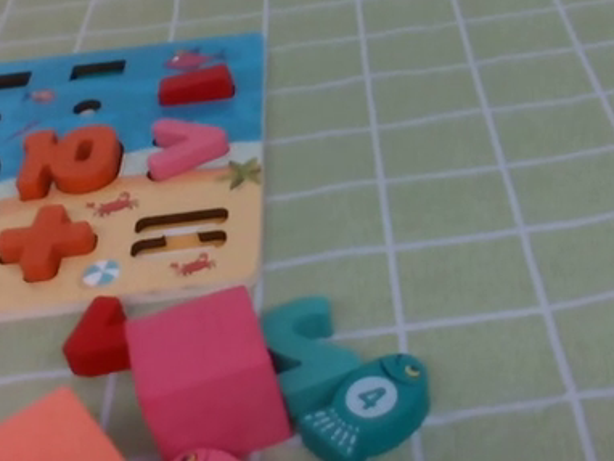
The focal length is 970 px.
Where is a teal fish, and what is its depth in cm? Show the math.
Pixel: (378, 407)
Edge pixels: (322, 458), (422, 365)
Apparent size = sqrt((422 - 322)**2 + (458 - 365)**2) = 137 px
True size ~ 3.4 cm
Depth = focal length * true size / apparent size = 970 * 3.4 / 137 = 24.1 cm
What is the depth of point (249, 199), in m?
0.310
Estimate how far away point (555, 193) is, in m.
0.298
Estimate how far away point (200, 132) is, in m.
0.332
